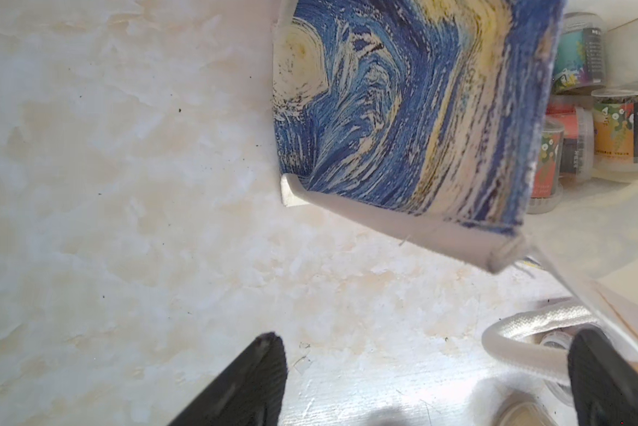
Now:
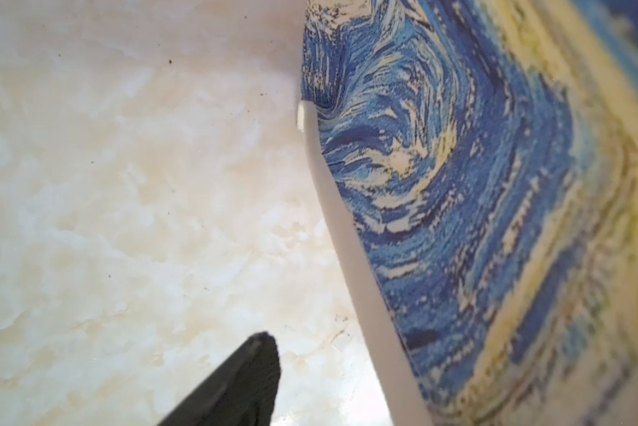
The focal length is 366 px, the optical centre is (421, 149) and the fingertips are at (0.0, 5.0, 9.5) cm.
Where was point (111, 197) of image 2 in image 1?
[113, 226]
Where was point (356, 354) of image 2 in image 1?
[313, 375]
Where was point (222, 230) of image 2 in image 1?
[209, 262]
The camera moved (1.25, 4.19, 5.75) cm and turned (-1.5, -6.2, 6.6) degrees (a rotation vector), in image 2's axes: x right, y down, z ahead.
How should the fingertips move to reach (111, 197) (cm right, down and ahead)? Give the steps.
Match in image 1: (113, 226)
Lens distortion: small
Without the rotation = (113, 226) rotated by (1.5, 6.2, -6.6) degrees = (186, 240)
Shift in x = 186 - 111 = 75 px
Pixels from centre = 186 - 421 = -235 px
Depth = (focal length * move right - pixels from centre * move ahead) / shift = (366 * 1.25 - (-235) * 5.75) / 75 = (457.5 - (-1351.25)) / 75 = 1808.75 / 75 = 24.1 cm
Right of the camera ≈ -20.5 cm
Down from the camera ≈ 3.0 cm
From the fingertips = (right, down, depth) - fingertips = (-20.5, 3.0, 24.1) - (0.0, 5.0, 9.5) = (-20.5, -2.0, 14.6) cm
Between the fingers? no
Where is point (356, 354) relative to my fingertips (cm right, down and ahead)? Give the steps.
Match in image 1: (313, 375)
Lens distortion: small
Without the rotation = (313, 375) rotated by (1.5, 6.2, -6.6) degrees = (381, 366)
Shift in x = 381 - 356 = 25 px
Pixels from centre = 381 - 421 = -40 px
Depth = (focal length * move right - pixels from centre * move ahead) / shift = (366 * 1.25 - (-40) * 5.75) / 25 = (457.5 - (-230)) / 25 = 687.5 / 25 = 27.5 cm
Right of the camera ≈ -4.9 cm
Down from the camera ≈ 14.4 cm
From the fingertips = (right, down, depth) - fingertips = (-4.9, 14.4, 27.5) - (0.0, 5.0, 9.5) = (-4.9, 9.4, 18.0) cm
Between the fingers? no
